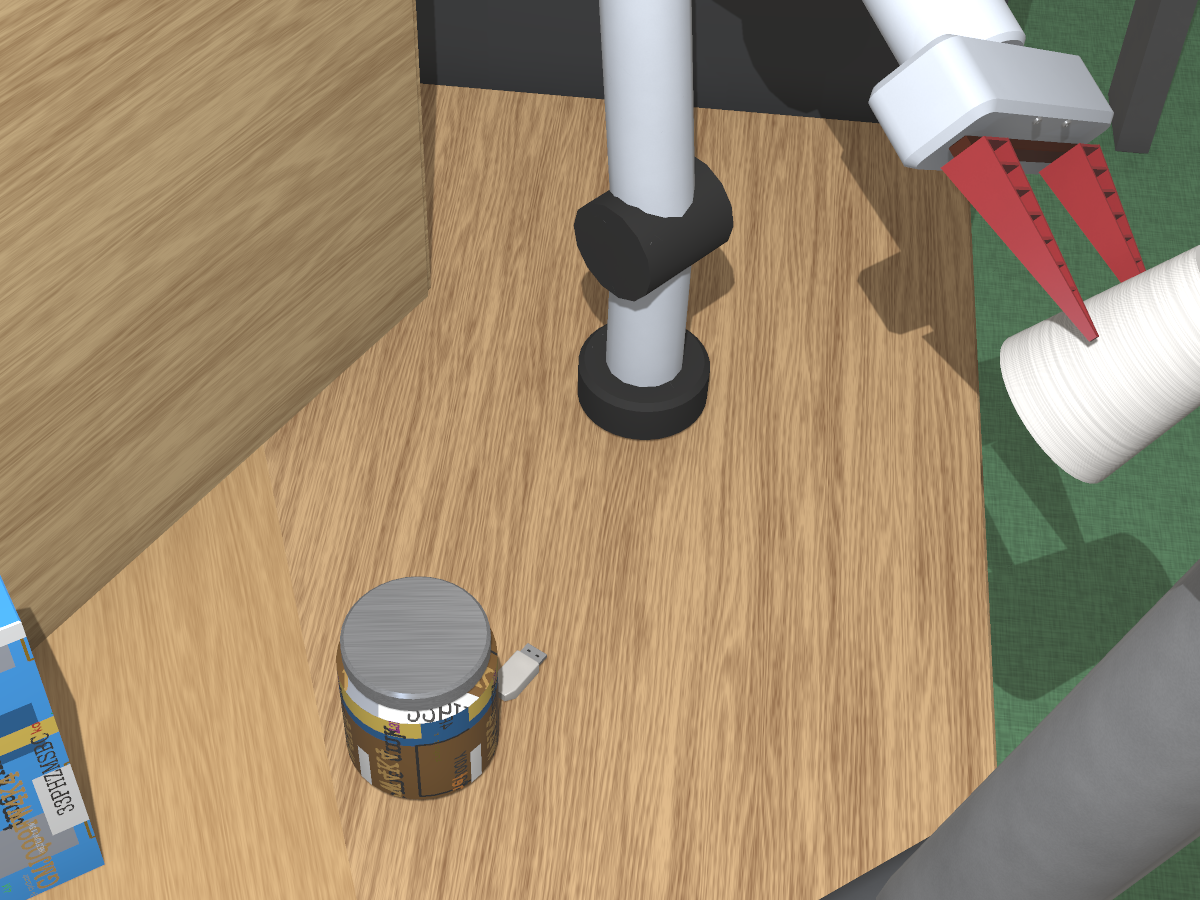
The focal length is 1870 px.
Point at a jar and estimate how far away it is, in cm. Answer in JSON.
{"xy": [419, 687], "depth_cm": 96.6}
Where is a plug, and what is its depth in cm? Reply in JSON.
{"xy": [519, 672], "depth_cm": 108.5}
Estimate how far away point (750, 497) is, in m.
1.190
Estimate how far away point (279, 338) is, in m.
1.165
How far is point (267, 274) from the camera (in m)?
1.121
